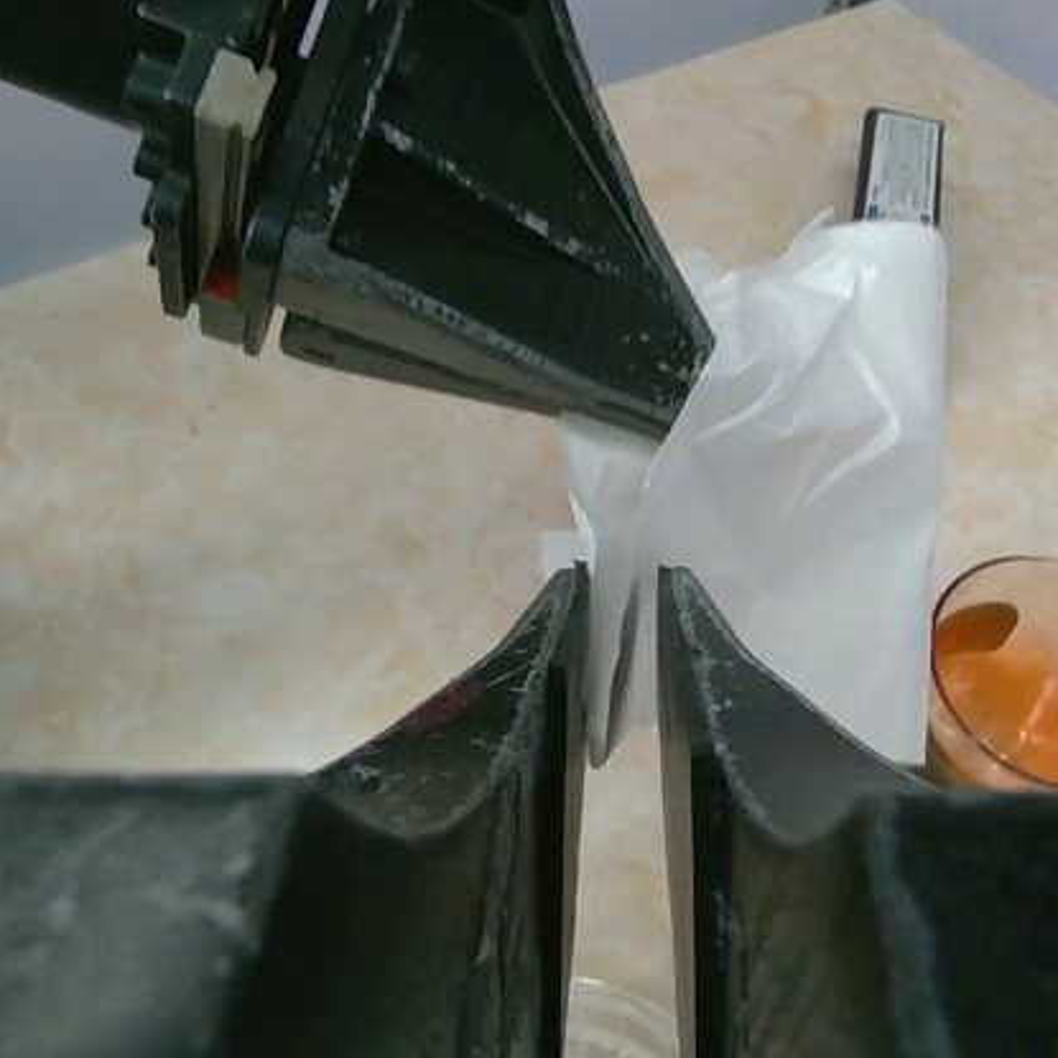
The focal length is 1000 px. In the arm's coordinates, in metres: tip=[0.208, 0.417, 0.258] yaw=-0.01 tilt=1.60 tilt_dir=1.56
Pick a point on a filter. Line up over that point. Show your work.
Filter: at (817, 434)
Where the gripper would land: (592, 995)
Offset right in the picture ≈ 0.036 m
Offset up in the picture ≈ 0.041 m
Picture right, in the arm's axes = (cos(yaw), sin(yaw)) = (cos(-0.01), sin(-0.01)) = (1.000, -0.010)
Picture up, in the arm's axes = (-sin(yaw), cos(yaw)) = (0.010, 1.000)
Move = offset right × picture right + offset up × picture up = 0.036 × (1.000, -0.010) + 0.041 × (0.010, 1.000) = (0.036, 0.041) m
New position = tip + move = (0.208, 0.417) + (0.036, 0.041) = (0.244, 0.458) m
Length of the move = √(0.036² + 0.041²) = 0.055 m
Lined up before the move (within 0.02 m)? 0.055 ≥ 0.02, so no
